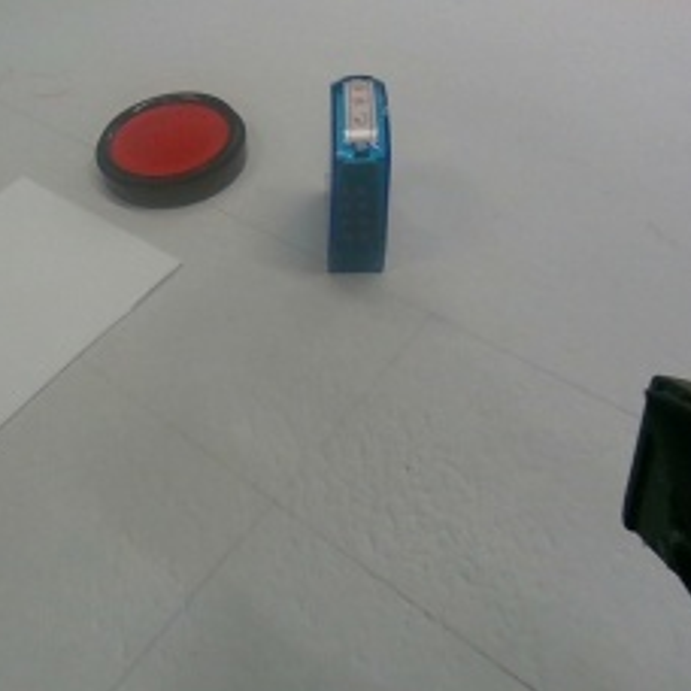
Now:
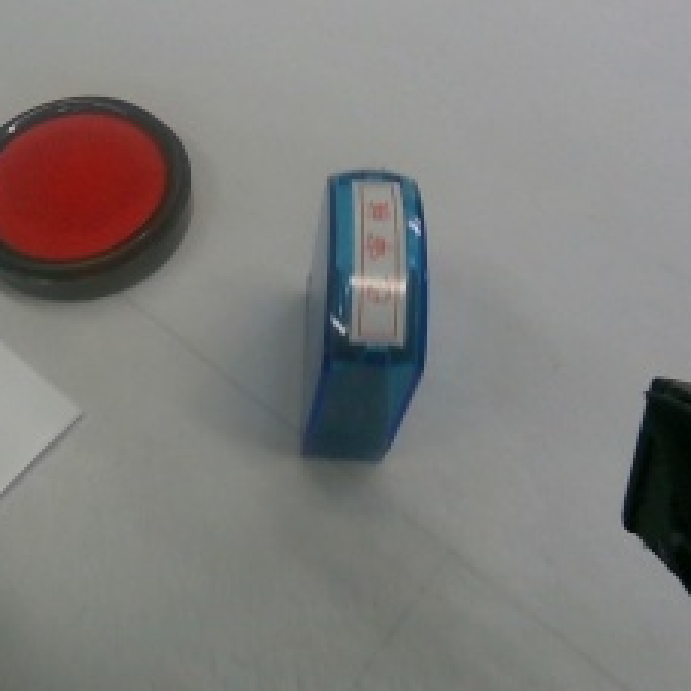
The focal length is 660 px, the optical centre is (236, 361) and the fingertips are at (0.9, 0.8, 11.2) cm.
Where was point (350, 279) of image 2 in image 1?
[344, 131]
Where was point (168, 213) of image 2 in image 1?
[232, 147]
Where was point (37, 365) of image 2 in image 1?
[151, 241]
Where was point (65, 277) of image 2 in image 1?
[168, 184]
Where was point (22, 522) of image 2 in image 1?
[147, 320]
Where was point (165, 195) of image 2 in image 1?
[230, 138]
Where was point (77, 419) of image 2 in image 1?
[179, 266]
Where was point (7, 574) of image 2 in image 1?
[138, 347]
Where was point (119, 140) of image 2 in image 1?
[197, 113]
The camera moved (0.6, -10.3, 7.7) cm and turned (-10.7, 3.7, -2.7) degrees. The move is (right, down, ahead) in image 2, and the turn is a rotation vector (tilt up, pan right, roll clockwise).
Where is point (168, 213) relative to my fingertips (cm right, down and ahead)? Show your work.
Same point in image 1: (232, 147)
Lens distortion: small
Without the rotation = (232, 147) rotated by (10.7, -3.7, 2.7) degrees = (201, -1)
Shift in y = -1 − 213 = -214 px
Pixels from centre = -1 − 361 = -362 px
Depth = (focal length × move down − pixels from centre × move ahead) / shift = (660 × (-10.3) − (-362) × 7.7) / (-214) = (-6798 − (-2787.4)) / (-214) = -4010.6 / (-214) = 18.7 cm
Right of the camera = (x − centre x) × depth / focal length = (168 − 236) × 18.7 / 660 = -1.9 cm
Down from the camera = (y − centre y) × depth / focal length = (213 − 361) × 18.7 / 660 = -4.2 cm
From the fingertips = (right, down, depth) − fingertips = (-1.9, -4.2, 18.7) − (0.9, 0.8, 11.2) = (-2.8, -5.0, 7.5) cm
Between the fingers? no
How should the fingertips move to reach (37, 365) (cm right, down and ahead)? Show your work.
Same point in image 1: (151, 241)
Lens distortion: small
Without the rotation = (151, 241) rotated by (10.7, -3.7, 2.7) degrees = (110, 100)
Shift in y = 100 − 365 = -265 px
Pixels from centre = 100 − 361 = -261 px
Depth = (focal length × move down − pixels from centre × move ahead) / shift = (660 × (-10.3) − (-261) × 7.7) / (-265) = (-6798 − (-2009.7)) / (-265) = -4788.3 / (-265) = 18.1 cm
Right of the camera = (x − centre x) × depth / focal length = (37 − 236) × 18.1 / 660 = -5.5 cm
Down from the camera = (y − centre y) × depth / focal length = (365 − 361) × 18.1 / 660 = 0.1 cm
From the fingertips = (right, down, depth) − fingertips = (-5.5, 0.1, 18.1) − (0.9, 0.8, 11.2) = (-6.4, -0.7, 6.9) cm
Between the fingers? no
